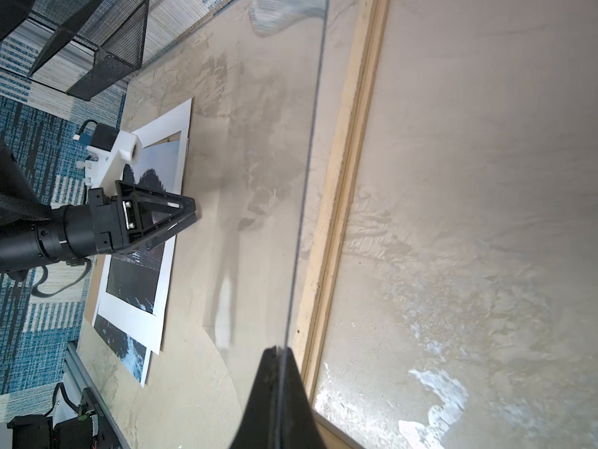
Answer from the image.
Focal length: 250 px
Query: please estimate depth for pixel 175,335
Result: 36.5cm
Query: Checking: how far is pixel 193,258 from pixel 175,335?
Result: 11.2cm
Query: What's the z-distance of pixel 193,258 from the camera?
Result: 36.6cm
